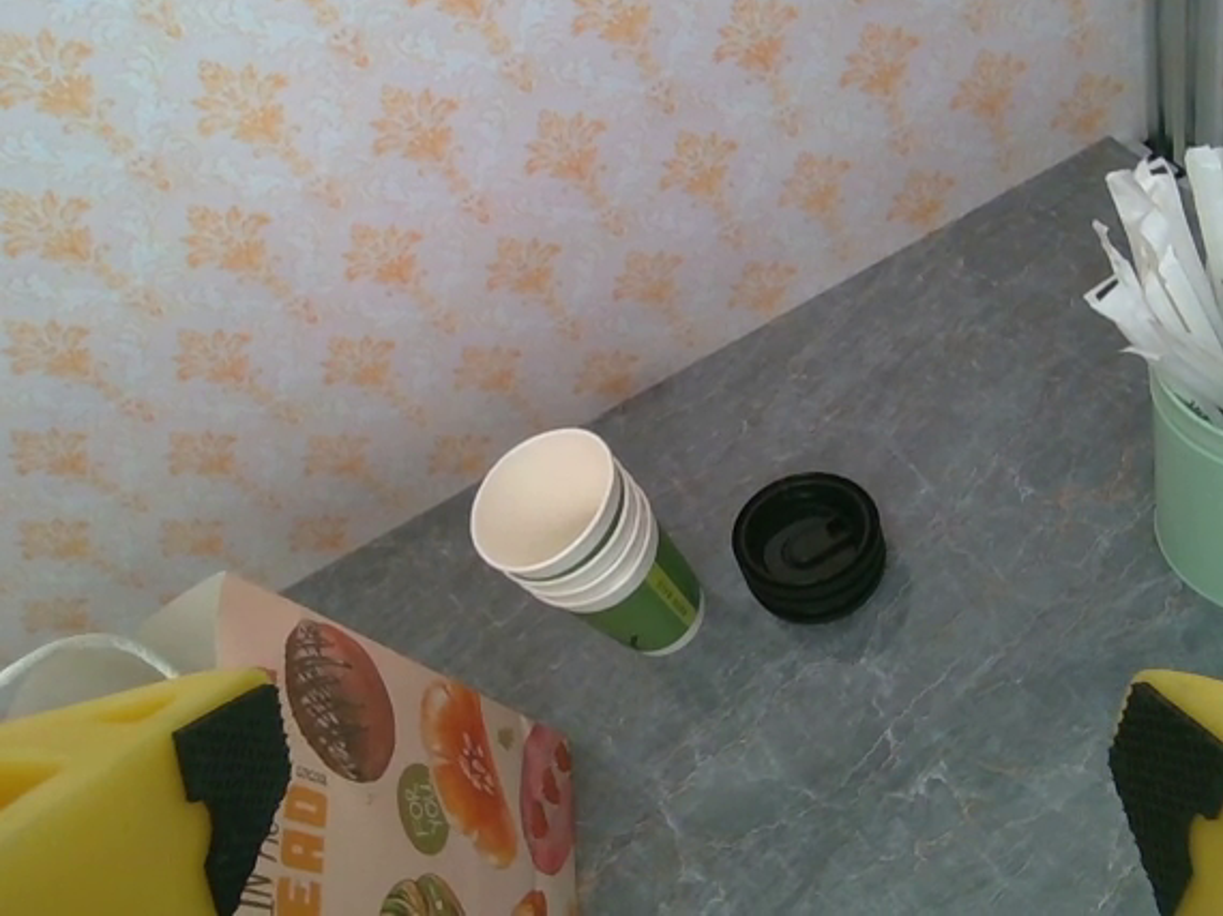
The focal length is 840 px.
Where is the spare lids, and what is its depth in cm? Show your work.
Position in the image: (809, 548)
Opposite edges: (792, 474), (826, 620)
Span in the image = sqrt((826 - 792)^2 + (620 - 474)^2) = 150 px
Actual span ≈ 9.4 cm
Depth = focal length * actual span / span in the image = 840 * 9.4 / 150 = 52.6 cm
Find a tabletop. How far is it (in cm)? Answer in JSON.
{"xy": [966, 704], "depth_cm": 45.5}
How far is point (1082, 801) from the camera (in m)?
0.406
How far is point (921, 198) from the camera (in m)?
0.657
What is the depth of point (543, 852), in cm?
45.4
